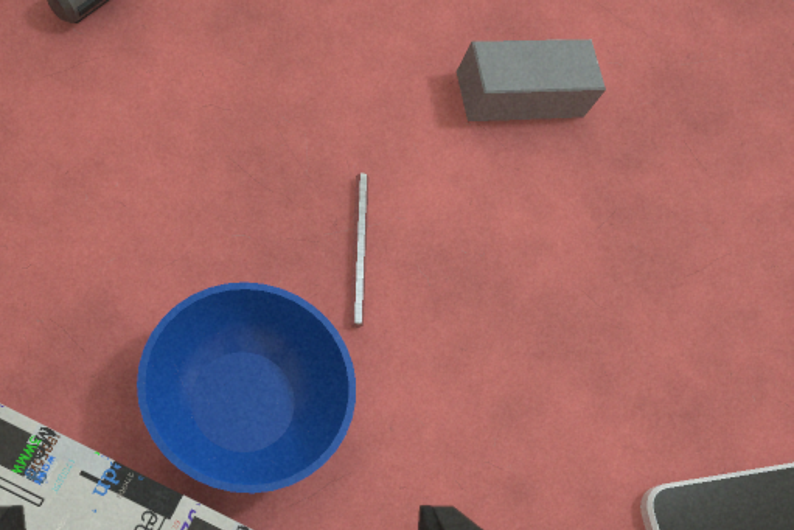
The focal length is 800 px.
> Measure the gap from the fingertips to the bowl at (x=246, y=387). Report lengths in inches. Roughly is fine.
Estimated at 7 in.
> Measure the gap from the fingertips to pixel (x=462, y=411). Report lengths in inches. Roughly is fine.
Estimated at 8 in.
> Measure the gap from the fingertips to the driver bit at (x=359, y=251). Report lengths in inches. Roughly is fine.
Estimated at 9 in.
